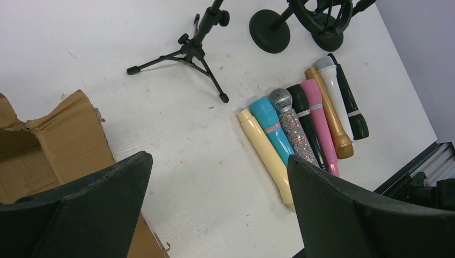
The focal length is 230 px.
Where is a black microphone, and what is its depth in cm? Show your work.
Position in the image: (359, 126)
Edge pixels: (339, 64), (362, 138)
Span in pixels = √((362 - 339)² + (138 - 64)²) = 77 px
Real span ≈ 19.8 cm
Depth = focal length · real span / span in pixels = 230 · 19.8 / 77 = 59.1 cm
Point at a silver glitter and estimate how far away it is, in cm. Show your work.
Position in the image: (290, 122)
Edge pixels: (290, 143), (306, 136)
Span in pixels = √((306 - 290)² + (143 - 136)²) = 17 px
Real span ≈ 3.7 cm
Depth = focal length · real span / span in pixels = 230 · 3.7 / 17 = 50.1 cm
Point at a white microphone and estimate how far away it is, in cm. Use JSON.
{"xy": [324, 64], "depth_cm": 56.7}
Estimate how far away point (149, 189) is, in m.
0.395
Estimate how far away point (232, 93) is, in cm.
49.3
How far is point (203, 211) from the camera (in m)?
0.423
